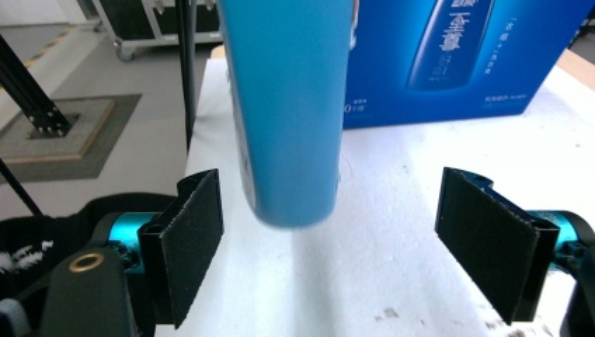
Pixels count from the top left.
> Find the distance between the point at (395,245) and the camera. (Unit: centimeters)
24.7 cm
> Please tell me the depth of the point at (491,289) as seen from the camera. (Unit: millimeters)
77 mm
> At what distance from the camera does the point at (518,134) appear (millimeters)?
333 mm
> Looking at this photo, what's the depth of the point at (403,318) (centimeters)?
20.8 cm
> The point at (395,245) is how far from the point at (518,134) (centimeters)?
21.0 cm
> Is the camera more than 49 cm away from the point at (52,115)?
Yep
